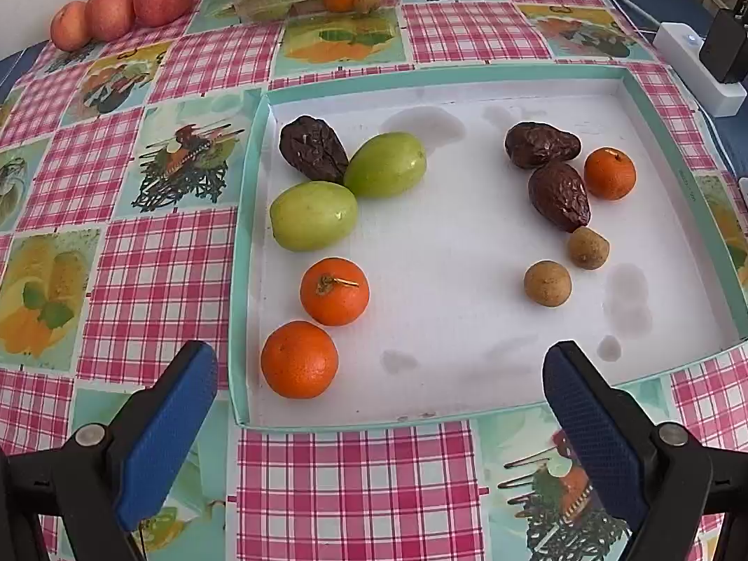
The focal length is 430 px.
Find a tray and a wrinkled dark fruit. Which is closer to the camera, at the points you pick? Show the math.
Tray: at (451, 338), depth ≈ 21.8 cm
Wrinkled dark fruit: at (311, 148), depth ≈ 26.1 cm
Depths: 21.8 < 26.1
Answer: tray
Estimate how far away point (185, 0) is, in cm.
42.0
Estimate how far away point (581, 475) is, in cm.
17.3
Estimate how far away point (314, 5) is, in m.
0.38
